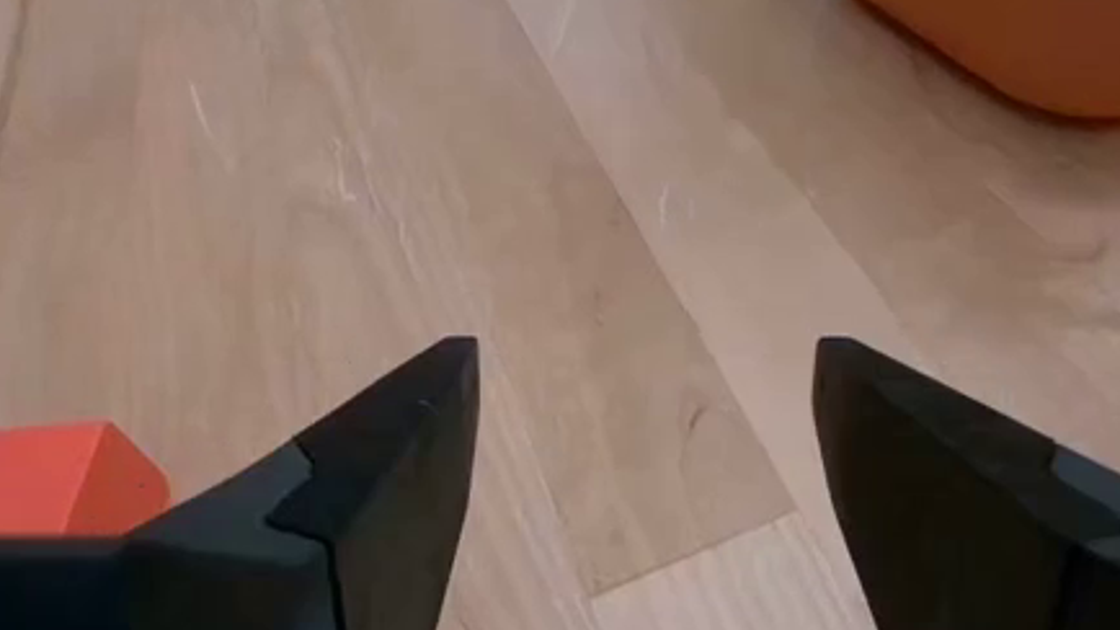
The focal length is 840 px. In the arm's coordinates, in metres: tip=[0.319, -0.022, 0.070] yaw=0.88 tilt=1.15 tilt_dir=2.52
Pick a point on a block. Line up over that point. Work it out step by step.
Block: pixel (42, 478)
Spot straight below the gripper: (686, 597)
Gap right in the picture ~ -0.123 m
Gap up in the picture ~ 0.016 m
Picture right, in the arm's axes = (cos(yaw), sin(yaw)) = (cos(0.88), sin(0.88)) = (0.637, 0.771)
Picture up, in the arm's axes = (-sin(yaw), cos(yaw)) = (-0.771, 0.637)
Move = gap right * picture right + gap up * picture up = -0.123 * (0.637, 0.771) + 0.016 * (-0.771, 0.637) = (-0.091, -0.085) m
New position = tip + move = (0.319, -0.022) + (-0.091, -0.085) = (0.228, -0.107) m
Distance to move = sqrt((-0.091)**2 + (-0.085)**2) = 0.125 m
Already lined up (within 0.02 m)? 0.125 >= 0.02, so no
